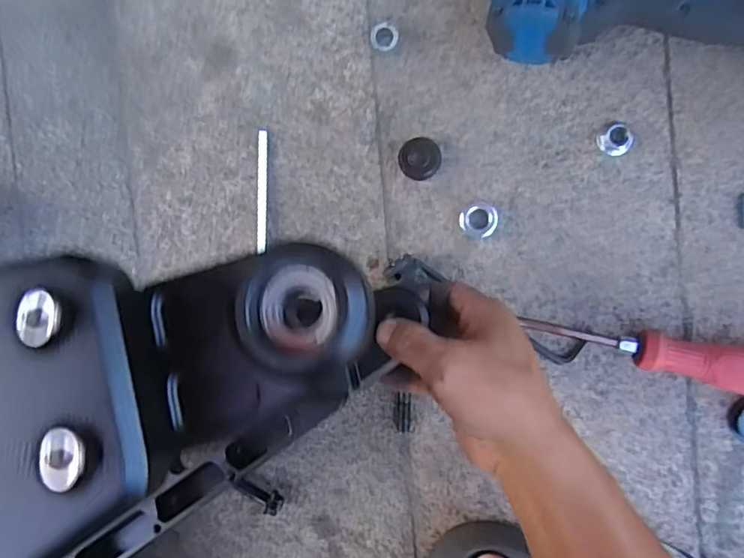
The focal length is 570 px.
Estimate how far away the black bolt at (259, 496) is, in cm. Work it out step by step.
Edge pixels: (236, 479), (277, 513)
Real size: about 4.2 cm
Apparent size = sqrt((277 - 236)^2 + (513 - 479)^2) = 53 px
Depth = focal length * real size / apparent size = 570 * 4.2 / 53 = 45.2 cm
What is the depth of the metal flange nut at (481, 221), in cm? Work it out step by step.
Edge pixels: (458, 221), (498, 221)
Real size: about 2.9 cm
Apparent size = 498 - 458 = 40 px
Depth = focal length * real size / apparent size = 570 * 2.9 / 40 = 41.3 cm
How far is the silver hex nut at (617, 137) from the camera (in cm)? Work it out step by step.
Edge pixels: (596, 139), (634, 139)
Real size: about 2.6 cm
Apparent size = 634 - 596 = 38 px
Depth = focal length * real size / apparent size = 570 * 2.6 / 38 = 39.0 cm
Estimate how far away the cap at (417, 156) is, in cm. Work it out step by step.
Edge pixels: (419, 136), (419, 181)
Real size: about 3.3 cm
Apparent size = 181 - 136 = 45 px
Depth = focal length * real size / apparent size = 570 * 3.3 / 45 = 41.8 cm
